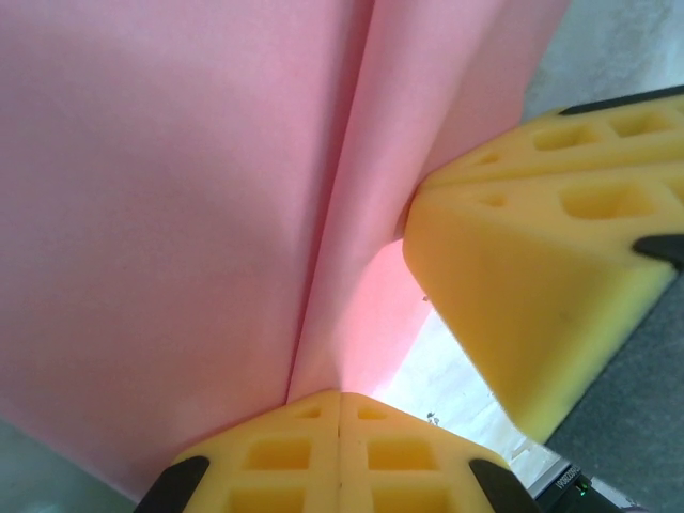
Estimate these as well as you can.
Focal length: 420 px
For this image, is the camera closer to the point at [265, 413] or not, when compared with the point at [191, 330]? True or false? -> false
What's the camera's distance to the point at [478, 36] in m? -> 0.063
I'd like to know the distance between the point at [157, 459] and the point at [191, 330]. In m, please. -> 0.026
